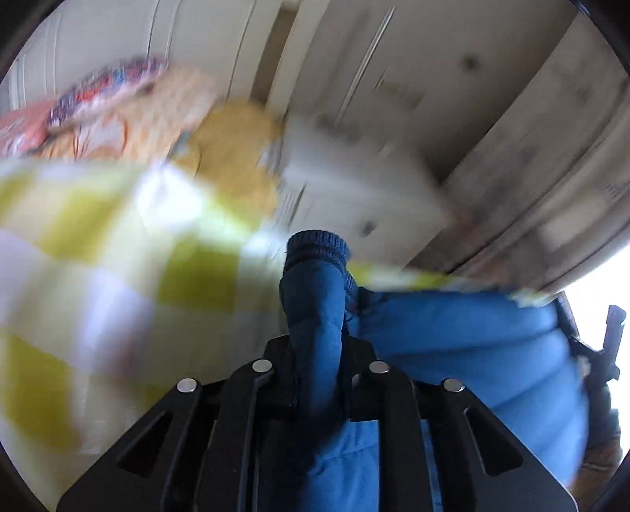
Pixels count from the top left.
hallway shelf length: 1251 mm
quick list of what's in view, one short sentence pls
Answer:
A bed with a checked cover and pillows, a white cabinet, a curtain, some blue fabric and a black gripper.
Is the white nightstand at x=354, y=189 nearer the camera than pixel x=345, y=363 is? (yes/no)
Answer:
no
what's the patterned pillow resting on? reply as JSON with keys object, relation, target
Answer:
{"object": "patterned pillow", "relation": "on", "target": "bed"}
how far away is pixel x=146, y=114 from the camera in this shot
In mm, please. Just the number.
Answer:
348
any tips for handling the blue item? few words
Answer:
Soft fabric, pinch a fold and lift slowly.
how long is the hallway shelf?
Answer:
1251 mm
